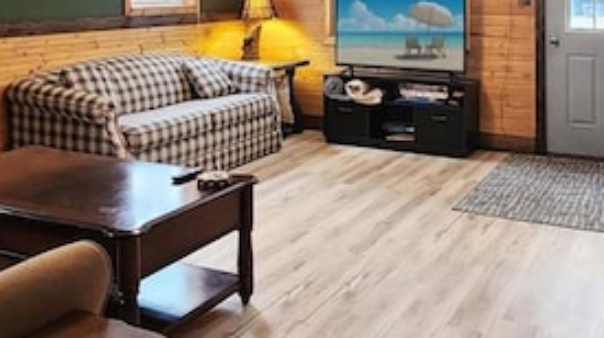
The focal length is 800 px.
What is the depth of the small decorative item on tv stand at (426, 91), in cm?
653.5
